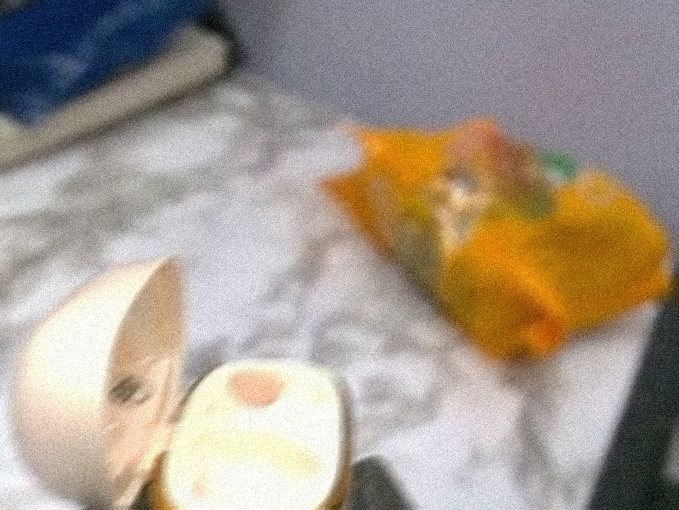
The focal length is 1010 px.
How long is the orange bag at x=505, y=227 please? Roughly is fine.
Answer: About 167 millimeters.
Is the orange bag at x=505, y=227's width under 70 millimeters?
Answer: No.
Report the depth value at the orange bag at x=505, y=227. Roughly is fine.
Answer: About 578 millimeters.
